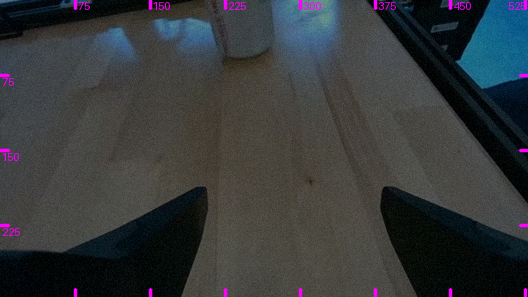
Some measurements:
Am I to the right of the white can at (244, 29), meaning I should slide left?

Yep

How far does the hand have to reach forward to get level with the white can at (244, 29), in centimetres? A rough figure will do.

19cm

